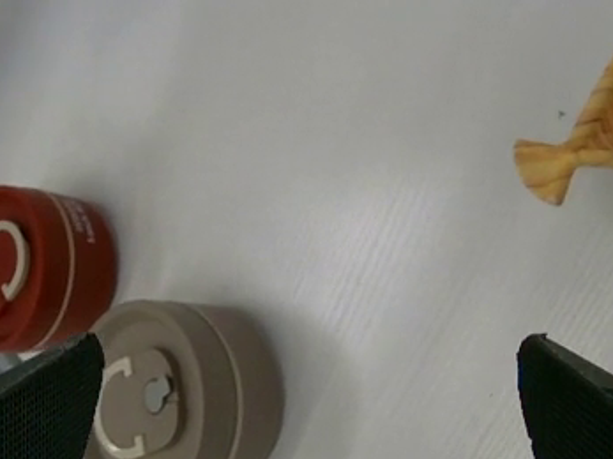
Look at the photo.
**Question:** Depth of the surface at (368, 371) from the viewer?
**Answer:** 14.4 inches.

**Question:** From the camera, how far is the surface at (416, 249)?
**Answer:** 14.0 inches.

**Question:** Not the pixel distance, the real one: how far is the surface at (423, 429) from the surface at (416, 249)?
**Answer:** 3.6 inches.

**Question:** How far away does the surface at (428, 281) sit from the point where this was shot?
**Answer:** 13.8 inches.

**Question:** I want the one farther from the camera, the surface at (53, 269) or the surface at (423, 429).
**Answer:** The surface at (53, 269).

**Question:** What's the camera's distance to the surface at (400, 267)?
**Answer:** 14.2 inches.

**Question:** Is the separation between the surface at (272, 382) and the camera under 30 inches? Yes or no?
**Answer:** Yes.

